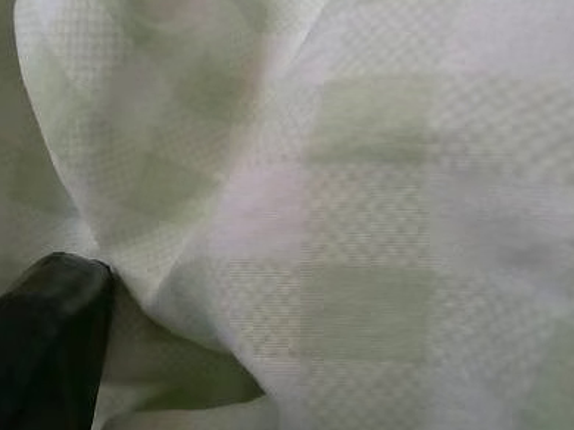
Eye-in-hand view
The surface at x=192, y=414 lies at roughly 7.5 centimetres from the camera.
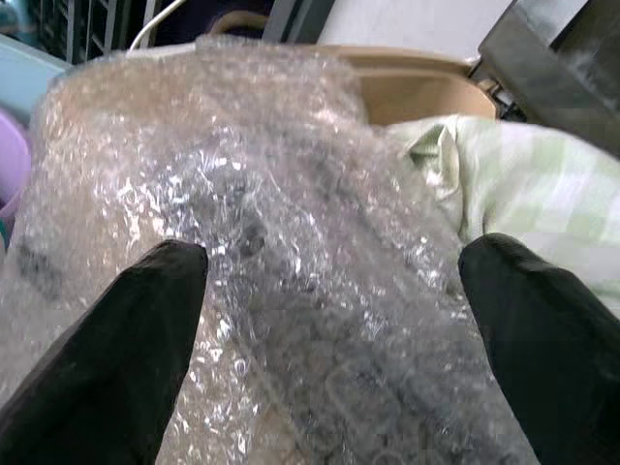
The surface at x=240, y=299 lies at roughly 12.0 centimetres from the camera.
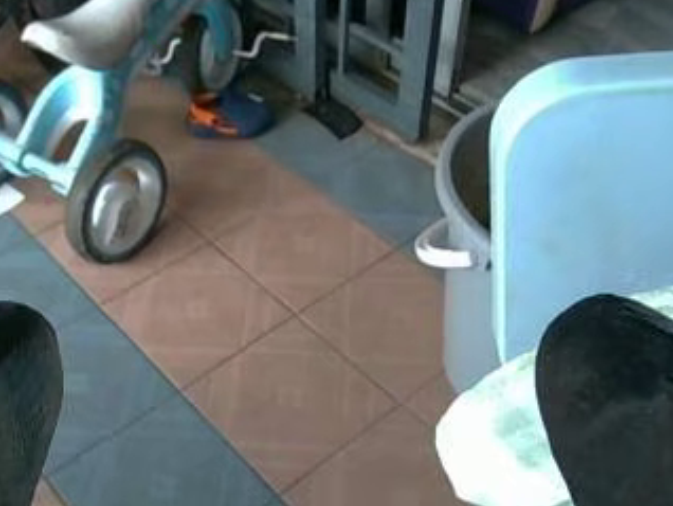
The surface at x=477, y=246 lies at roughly 80.6 centimetres from the camera.
